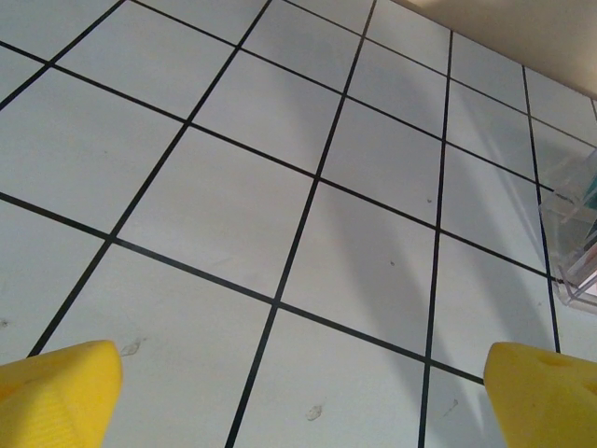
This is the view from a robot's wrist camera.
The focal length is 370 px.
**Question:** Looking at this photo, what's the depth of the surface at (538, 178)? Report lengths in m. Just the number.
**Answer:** 0.346

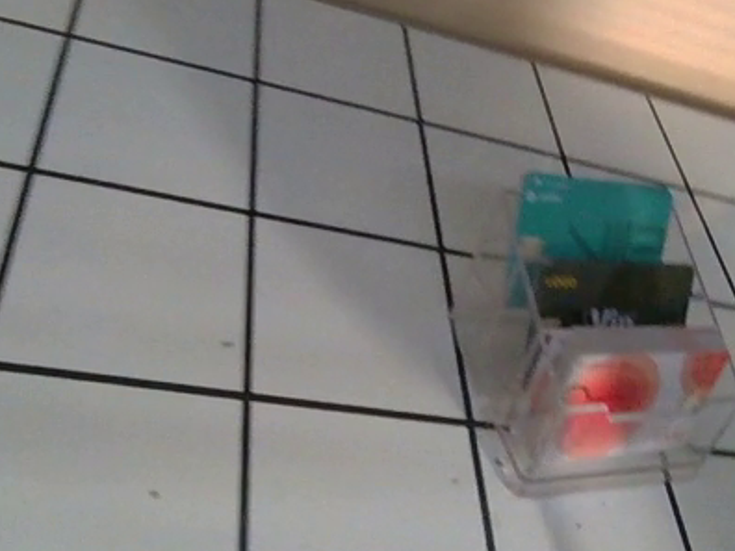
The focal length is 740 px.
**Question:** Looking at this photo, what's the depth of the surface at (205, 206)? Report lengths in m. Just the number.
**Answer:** 0.343

